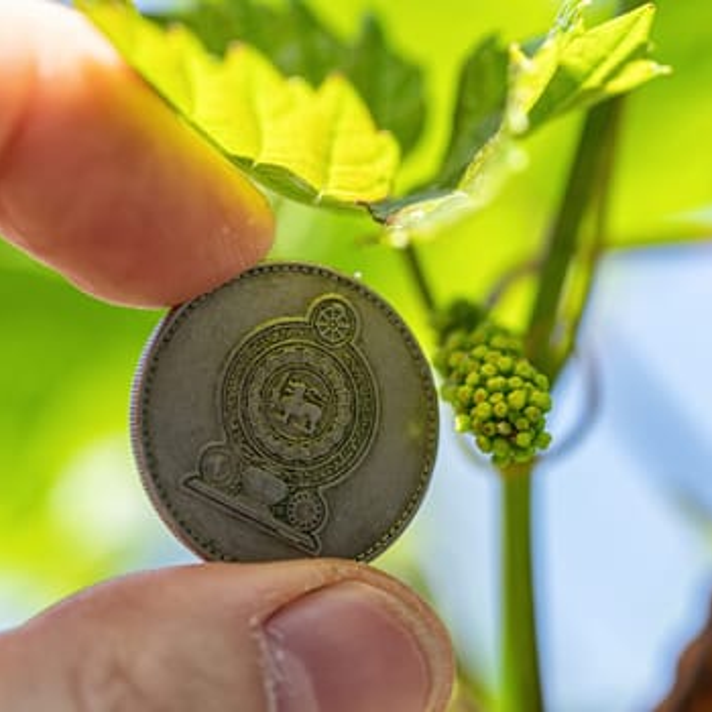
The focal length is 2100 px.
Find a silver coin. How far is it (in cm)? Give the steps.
Pixel: (285, 418)
Opposite edges: (135, 397), (436, 438)
Size in the image = √((436 - 135)² + (438 - 397)²) = 304 px
Real size ≈ 2.7 cm
Distance = focal length × real size / size in the image = 2100 × 2.7 / 304 = 18.7 cm
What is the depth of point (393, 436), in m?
0.187
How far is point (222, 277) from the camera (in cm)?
19.0
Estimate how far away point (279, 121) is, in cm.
16.9
